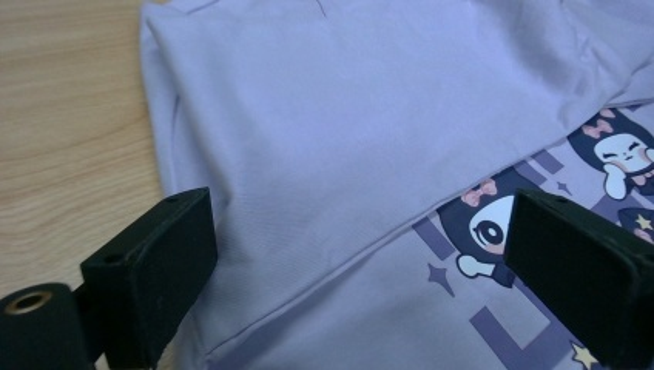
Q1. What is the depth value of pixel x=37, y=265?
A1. about 10.7 cm

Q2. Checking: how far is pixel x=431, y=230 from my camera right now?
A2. about 12.9 cm

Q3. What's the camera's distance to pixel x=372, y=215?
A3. about 12.8 cm

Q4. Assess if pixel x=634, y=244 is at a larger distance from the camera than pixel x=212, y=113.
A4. nope

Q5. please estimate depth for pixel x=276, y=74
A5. about 15.0 cm

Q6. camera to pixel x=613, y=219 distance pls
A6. about 14.2 cm

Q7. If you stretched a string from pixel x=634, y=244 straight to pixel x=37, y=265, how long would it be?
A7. about 15.8 cm

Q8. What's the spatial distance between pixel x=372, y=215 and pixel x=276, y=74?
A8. about 7.6 cm

